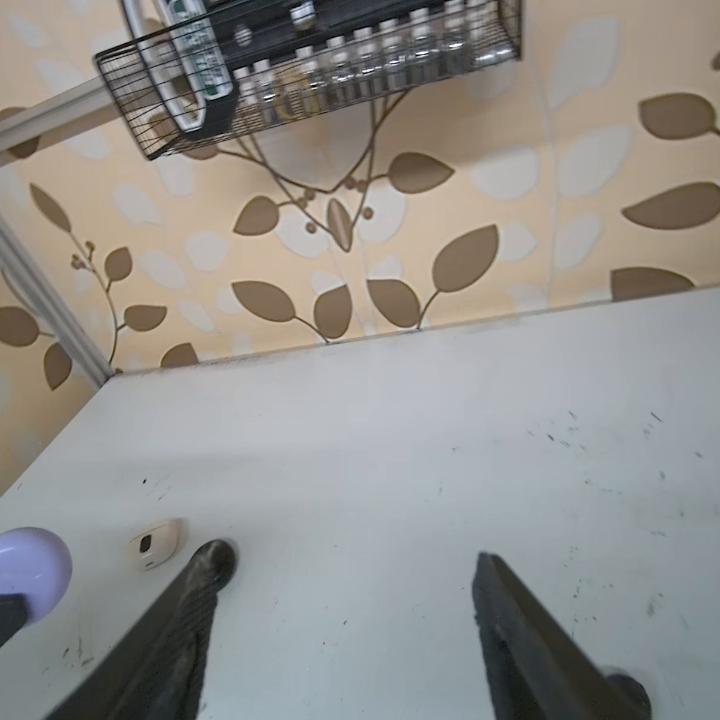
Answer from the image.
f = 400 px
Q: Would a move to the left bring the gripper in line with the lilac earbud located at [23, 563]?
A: yes
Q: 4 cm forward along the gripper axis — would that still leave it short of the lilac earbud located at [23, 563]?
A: yes
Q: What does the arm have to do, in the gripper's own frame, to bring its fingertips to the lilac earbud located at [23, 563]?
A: left by 17.0 cm; down by 10.6 cm; forward by 8.5 cm
